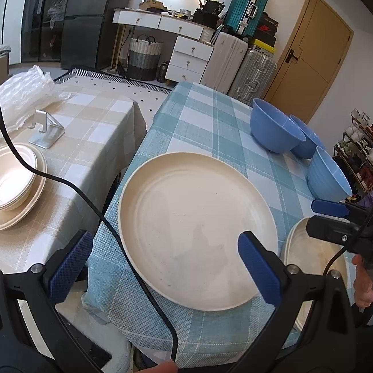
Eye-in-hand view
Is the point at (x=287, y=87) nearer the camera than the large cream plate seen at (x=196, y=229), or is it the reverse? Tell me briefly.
The large cream plate seen at (x=196, y=229), I think.
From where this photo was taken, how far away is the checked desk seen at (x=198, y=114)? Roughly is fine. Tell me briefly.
Close to 47 cm.
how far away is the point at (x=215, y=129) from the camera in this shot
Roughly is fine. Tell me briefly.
That's 45 cm.
